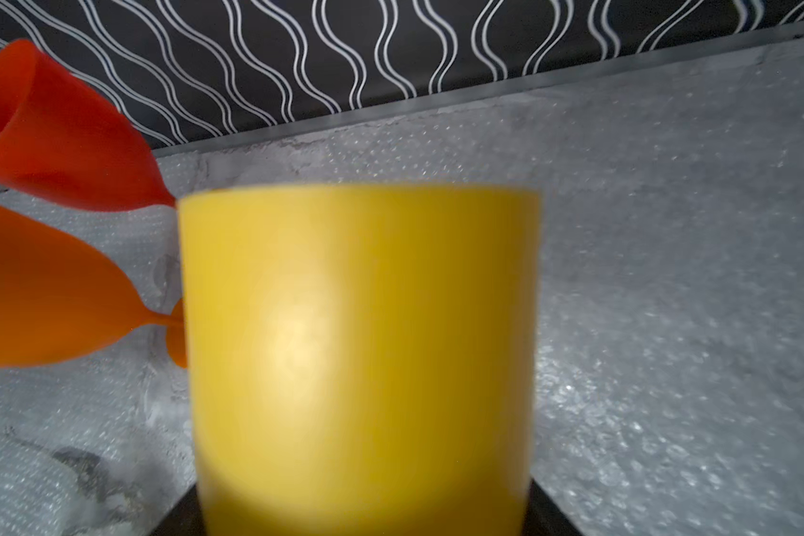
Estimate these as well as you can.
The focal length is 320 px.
Identify whether the bubble wrap @ <682, 161> is left or right of the gripper in the image.
Answer:
right
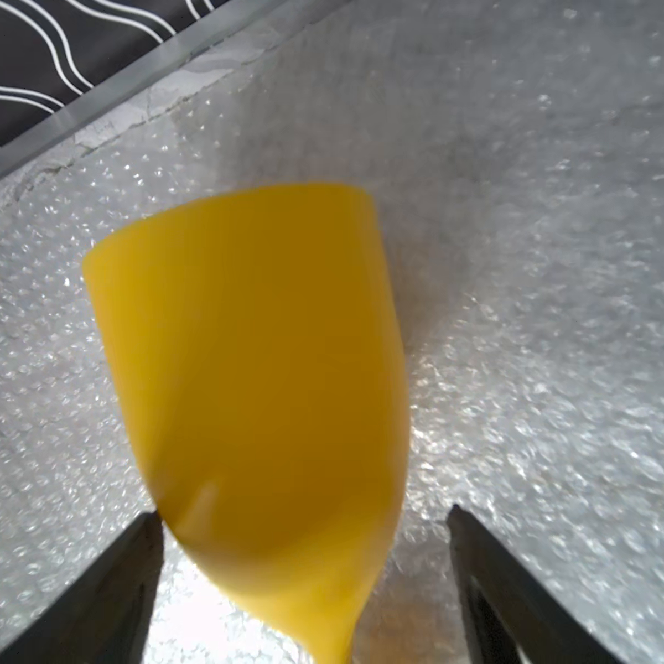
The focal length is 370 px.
Identify whether the bubble wrap @ <603, 160> is left or right of the gripper in the image.
Answer:
right
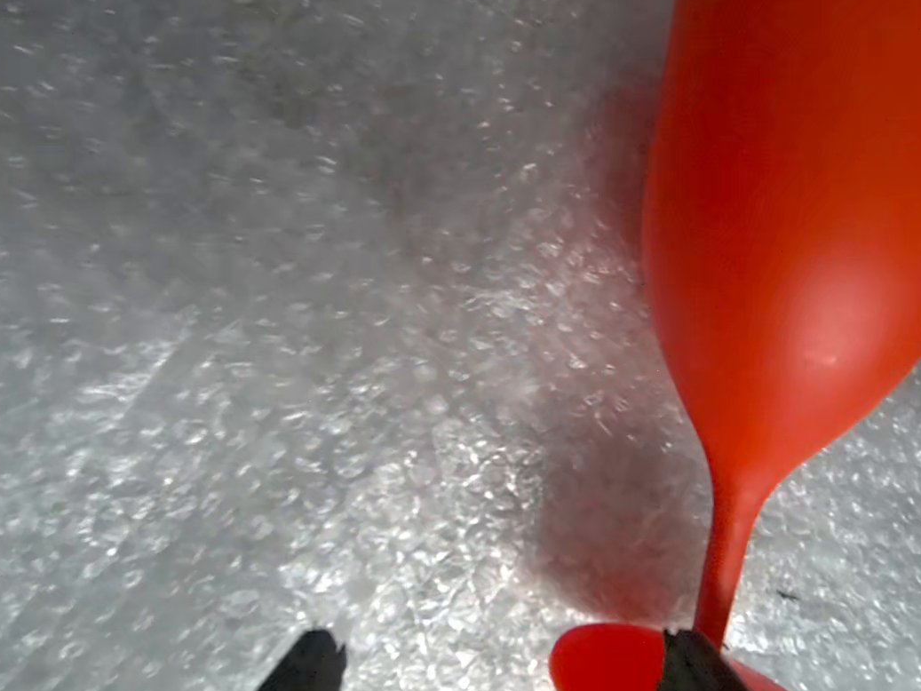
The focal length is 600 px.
Identify whether the bubble wrap sheet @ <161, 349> is left or right of the gripper in the image.
Answer:
left
